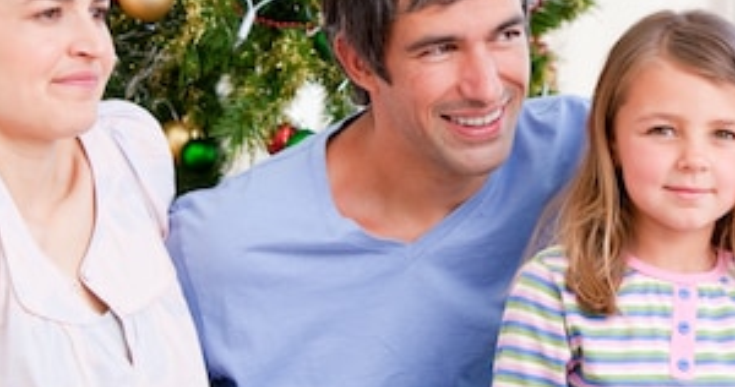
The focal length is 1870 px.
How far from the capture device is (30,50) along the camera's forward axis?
5.96 feet

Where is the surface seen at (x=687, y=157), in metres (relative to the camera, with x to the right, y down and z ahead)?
(0.32, -0.04, 1.88)

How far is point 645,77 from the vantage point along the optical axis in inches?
75.7

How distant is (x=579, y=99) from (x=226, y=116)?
543mm

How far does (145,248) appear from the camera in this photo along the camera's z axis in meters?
1.97

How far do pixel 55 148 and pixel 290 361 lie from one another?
43 centimetres

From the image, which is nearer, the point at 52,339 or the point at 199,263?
the point at 52,339

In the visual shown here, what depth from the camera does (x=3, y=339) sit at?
178cm

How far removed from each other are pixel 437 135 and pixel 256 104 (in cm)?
57

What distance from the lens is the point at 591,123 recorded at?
6.59ft

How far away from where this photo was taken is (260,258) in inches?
85.3

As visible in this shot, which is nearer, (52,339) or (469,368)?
(52,339)

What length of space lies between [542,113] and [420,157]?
19 cm

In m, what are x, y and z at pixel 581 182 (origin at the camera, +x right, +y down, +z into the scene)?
(0.23, -0.01, 2.01)

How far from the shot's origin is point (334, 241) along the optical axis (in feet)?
7.08

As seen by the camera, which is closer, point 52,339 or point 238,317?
point 52,339

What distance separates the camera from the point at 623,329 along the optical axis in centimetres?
190

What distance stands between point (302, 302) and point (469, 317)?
0.19 metres

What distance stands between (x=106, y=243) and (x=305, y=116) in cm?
174

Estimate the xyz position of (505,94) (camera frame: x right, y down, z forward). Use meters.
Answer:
(0.15, -0.11, 2.06)

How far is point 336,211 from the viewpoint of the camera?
2.18 m
